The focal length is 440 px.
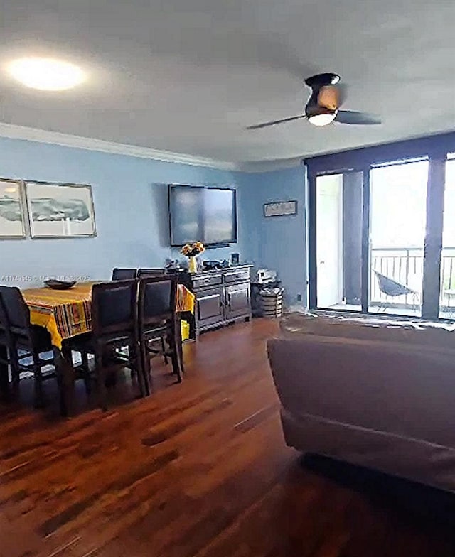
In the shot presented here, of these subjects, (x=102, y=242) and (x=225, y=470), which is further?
(x=102, y=242)

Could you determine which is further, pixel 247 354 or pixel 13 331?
pixel 247 354

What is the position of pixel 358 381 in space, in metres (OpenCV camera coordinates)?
(0.62, 0.49, 2.07)

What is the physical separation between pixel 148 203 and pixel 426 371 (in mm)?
4125

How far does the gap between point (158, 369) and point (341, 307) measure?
11.6ft

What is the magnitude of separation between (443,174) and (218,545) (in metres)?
5.10

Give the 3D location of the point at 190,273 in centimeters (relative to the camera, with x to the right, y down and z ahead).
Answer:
(-45, -7, 535)

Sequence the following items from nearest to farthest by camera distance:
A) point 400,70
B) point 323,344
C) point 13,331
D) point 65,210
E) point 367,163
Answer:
point 323,344, point 400,70, point 13,331, point 65,210, point 367,163

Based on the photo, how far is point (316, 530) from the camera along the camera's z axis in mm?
1852

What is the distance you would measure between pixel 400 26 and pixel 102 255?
361 centimetres

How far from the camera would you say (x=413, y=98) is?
11.7 feet

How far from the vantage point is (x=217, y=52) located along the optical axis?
250 centimetres

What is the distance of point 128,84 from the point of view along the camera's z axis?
2.97 metres

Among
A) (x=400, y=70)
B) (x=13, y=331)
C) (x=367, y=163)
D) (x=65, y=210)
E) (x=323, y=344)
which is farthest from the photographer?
(x=367, y=163)

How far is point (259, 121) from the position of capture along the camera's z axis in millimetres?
4109

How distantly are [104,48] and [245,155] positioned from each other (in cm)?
369

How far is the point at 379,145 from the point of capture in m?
5.69

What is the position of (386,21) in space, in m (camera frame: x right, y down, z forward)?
(0.80, -1.29, 2.19)

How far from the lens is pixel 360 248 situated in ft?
23.2

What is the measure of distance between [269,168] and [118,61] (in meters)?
4.37

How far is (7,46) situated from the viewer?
7.63 feet

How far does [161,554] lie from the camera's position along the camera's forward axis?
1.75 m

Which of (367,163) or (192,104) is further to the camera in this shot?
(367,163)
